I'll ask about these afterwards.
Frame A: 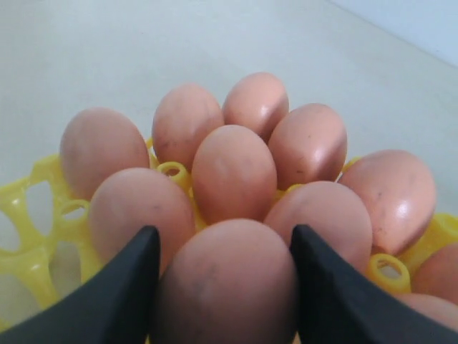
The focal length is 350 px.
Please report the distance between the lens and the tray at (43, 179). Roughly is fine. 19 cm
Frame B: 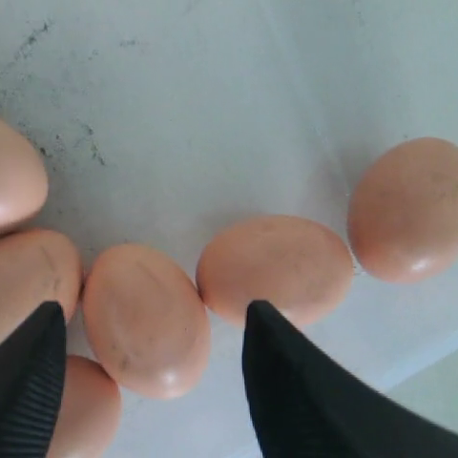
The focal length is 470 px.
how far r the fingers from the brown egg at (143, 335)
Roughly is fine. 4 cm
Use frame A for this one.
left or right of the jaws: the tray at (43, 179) Left
